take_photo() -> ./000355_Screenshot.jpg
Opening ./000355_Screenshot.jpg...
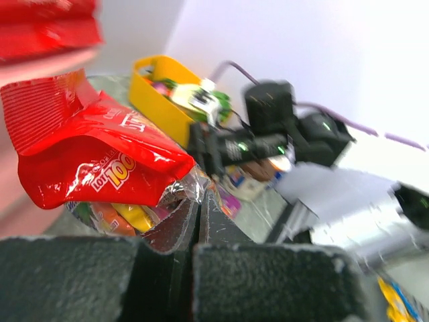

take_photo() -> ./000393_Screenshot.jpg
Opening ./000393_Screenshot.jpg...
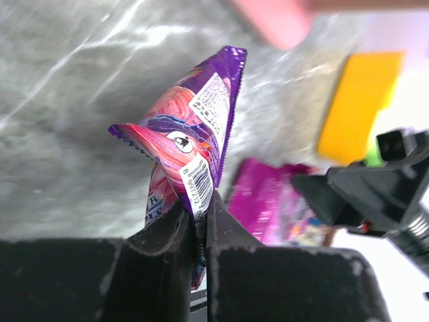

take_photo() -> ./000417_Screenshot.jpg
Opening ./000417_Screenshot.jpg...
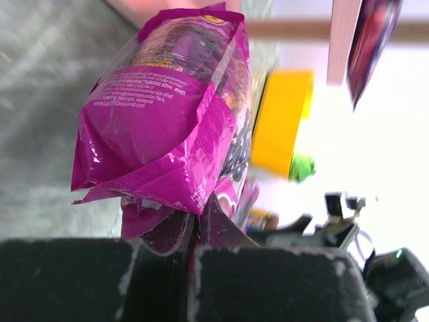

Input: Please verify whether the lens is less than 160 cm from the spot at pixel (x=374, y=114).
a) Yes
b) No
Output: a
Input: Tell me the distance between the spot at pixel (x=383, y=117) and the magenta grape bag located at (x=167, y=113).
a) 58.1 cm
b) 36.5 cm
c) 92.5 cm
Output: c
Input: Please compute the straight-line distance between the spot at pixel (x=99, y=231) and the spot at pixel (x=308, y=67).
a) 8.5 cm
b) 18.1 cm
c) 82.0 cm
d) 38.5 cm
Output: c
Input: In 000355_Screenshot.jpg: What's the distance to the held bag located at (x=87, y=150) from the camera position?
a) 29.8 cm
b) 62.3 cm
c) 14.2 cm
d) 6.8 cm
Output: c
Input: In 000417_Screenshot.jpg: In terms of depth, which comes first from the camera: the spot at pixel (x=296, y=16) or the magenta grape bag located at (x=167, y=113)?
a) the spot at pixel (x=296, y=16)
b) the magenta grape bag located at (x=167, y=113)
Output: b
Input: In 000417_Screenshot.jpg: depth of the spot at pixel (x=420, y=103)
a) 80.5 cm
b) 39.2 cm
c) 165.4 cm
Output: a
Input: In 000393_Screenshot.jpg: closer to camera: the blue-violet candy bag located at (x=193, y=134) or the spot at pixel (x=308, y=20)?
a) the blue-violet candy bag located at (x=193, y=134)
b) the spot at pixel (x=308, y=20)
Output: a
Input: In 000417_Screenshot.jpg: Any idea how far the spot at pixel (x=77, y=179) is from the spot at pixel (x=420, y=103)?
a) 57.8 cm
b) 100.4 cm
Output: b
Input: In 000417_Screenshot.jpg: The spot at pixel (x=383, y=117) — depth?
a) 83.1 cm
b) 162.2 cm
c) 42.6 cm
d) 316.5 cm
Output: a
